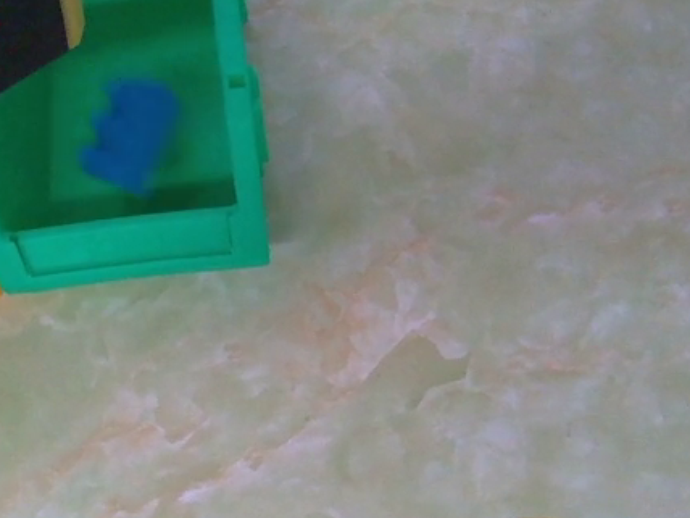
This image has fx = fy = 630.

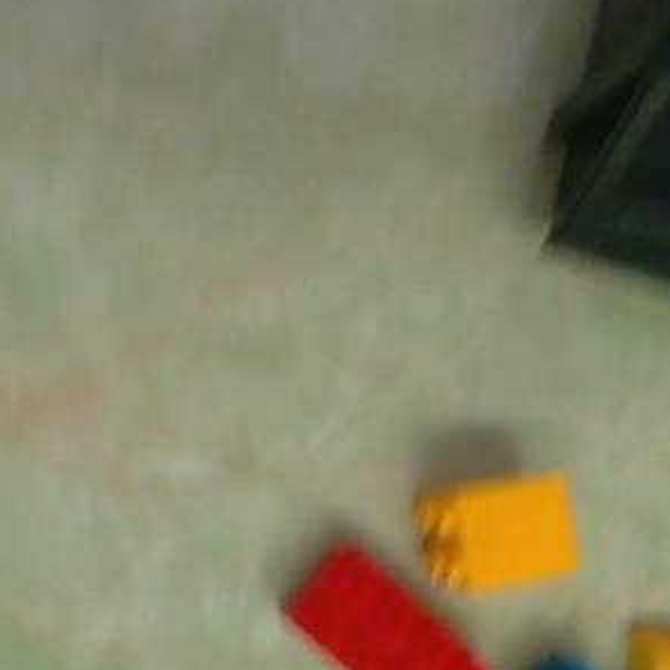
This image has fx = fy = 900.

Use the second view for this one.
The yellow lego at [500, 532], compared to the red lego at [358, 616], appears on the right side in the image.
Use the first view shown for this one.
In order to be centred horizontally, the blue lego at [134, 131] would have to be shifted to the right.
